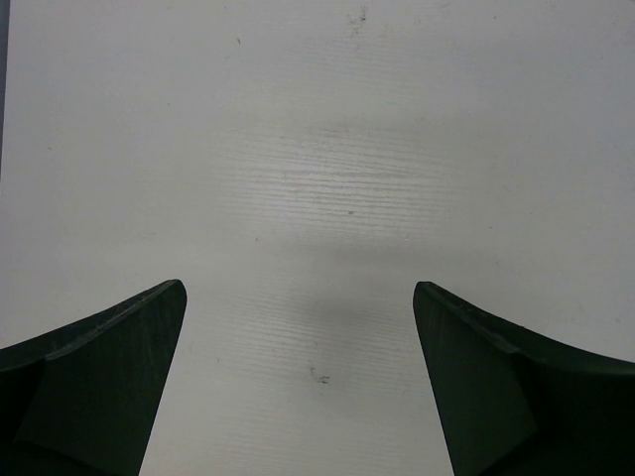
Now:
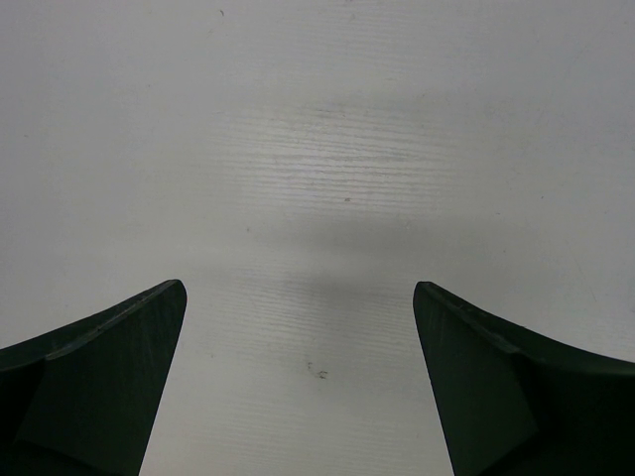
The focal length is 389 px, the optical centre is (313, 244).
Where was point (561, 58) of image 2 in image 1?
[546, 87]
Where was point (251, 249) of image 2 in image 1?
[259, 258]
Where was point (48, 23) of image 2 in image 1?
[77, 47]
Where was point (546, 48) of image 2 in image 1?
[532, 78]
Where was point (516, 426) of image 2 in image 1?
on the gripper
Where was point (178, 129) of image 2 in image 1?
[193, 144]
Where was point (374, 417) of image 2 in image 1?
[374, 423]
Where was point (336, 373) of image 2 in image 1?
[338, 378]
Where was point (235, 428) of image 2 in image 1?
[238, 433]
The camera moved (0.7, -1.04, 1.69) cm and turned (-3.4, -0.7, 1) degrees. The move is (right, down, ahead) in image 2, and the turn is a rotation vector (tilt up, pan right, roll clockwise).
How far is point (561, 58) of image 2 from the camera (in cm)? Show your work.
Same point in image 1: (546, 87)
Lens distortion: small
Without the rotation = (546, 87) rotated by (3.4, 0.7, -1) degrees = (556, 54)
Parallax in x = 556 - 561 = -5 px, too small to triangulate
Estimated depth ≈ 24.7 cm
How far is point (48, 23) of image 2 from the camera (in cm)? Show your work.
Same point in image 1: (77, 47)
Lens distortion: small
Without the rotation = (77, 47) rotated by (3.4, 0.7, -1) degrees = (72, 23)
Parallax in x = 72 - 48 = 24 px
Pixels from centre = 72 - 313 = -241 px
Depth = (focal length × move right - pixels from centre × move ahead) / parallax = (389 × 0.7 - (-241) × 1.69) / 24 = (272.3 - (-407.29)) / 24 = 679.59 / 24 = 28.3 cm
